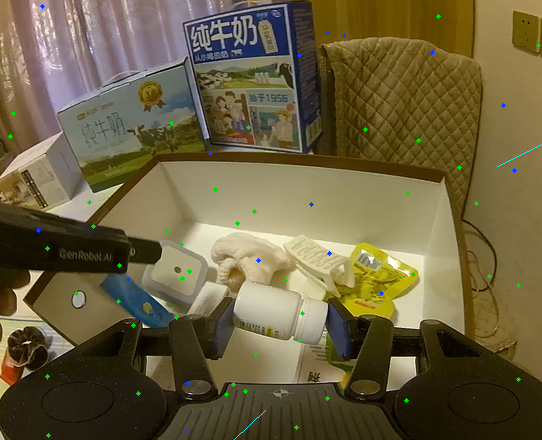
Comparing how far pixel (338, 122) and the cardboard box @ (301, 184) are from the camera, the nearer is the cardboard box @ (301, 184).
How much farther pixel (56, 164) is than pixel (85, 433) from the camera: 47.6 cm.
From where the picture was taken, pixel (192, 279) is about 29.9 cm away.
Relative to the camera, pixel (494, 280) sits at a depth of 58.9 cm.
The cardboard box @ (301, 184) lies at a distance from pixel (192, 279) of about 15.5 cm.
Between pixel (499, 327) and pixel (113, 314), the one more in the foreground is pixel (113, 314).
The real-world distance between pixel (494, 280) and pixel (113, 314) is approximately 83.8 cm.
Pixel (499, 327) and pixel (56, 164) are 109.4 cm apart.
